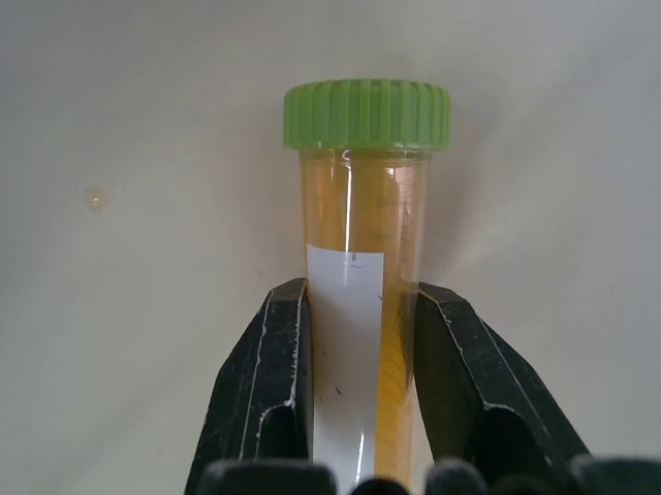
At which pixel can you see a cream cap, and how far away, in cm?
I don't see any cream cap in this image.

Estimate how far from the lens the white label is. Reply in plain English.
From the look of it, the white label is 8.3cm from the camera.

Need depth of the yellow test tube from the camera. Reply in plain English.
From the lens, the yellow test tube is about 8.0cm away.

